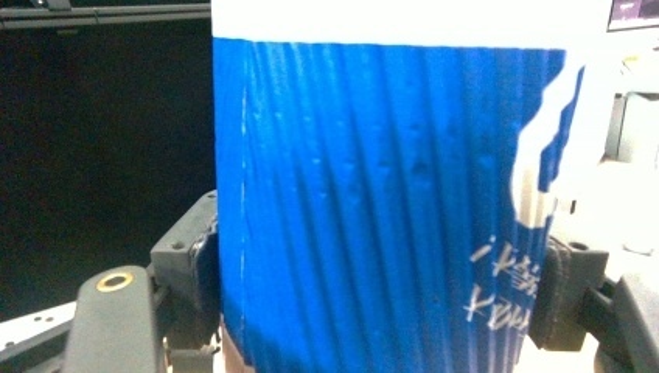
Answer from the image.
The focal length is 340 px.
- pixel (142, 38) z distance from camera (centimeters): 96.8
- 3D dist pixel (611, 123) to pixel (59, 252) (centimeters): 263.2
- pixel (131, 191)–pixel (610, 120) distance (centimeters): 241.3
